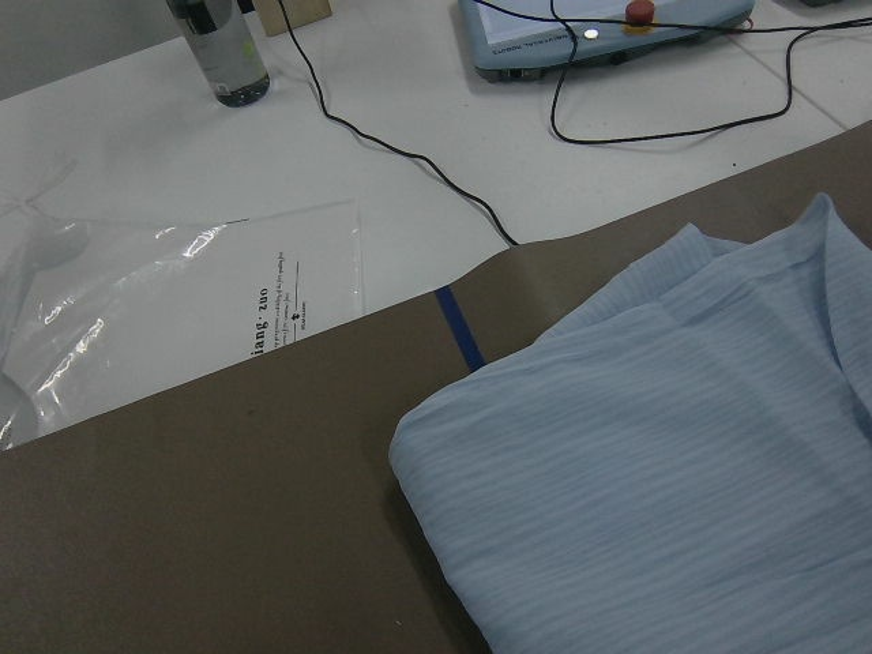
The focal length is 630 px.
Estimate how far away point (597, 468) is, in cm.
30.6
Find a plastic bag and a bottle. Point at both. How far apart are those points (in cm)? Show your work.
Plastic bag: pixel (177, 300), depth ≈ 57.4 cm
Bottle: pixel (217, 49), depth ≈ 69.8 cm
Difference in the image plane ≈ 28.3 cm
Depth difference = 69.8 - 57.4 = 12.4 cm
Total distance = √(difference in the image plane² + depth difference²) = √(28.3² + 12.4²) = 30.9 cm
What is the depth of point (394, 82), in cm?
73.0
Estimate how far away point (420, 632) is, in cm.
29.2
